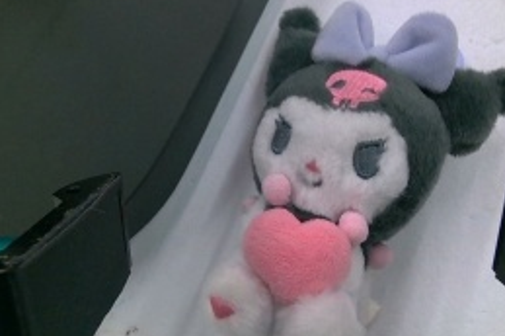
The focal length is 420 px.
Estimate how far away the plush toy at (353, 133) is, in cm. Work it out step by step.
Actual size ≈ 11.8 cm
Endpoints: (224, 333), (432, 14)
Apparent size = √((432 − 224)² + (333 − 14)²) = 381 px
Depth = focal length × actual size / apparent size = 420 × 11.8 / 381 = 13.0 cm
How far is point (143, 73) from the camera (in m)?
0.19
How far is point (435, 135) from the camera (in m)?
0.13
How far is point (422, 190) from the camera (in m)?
0.13
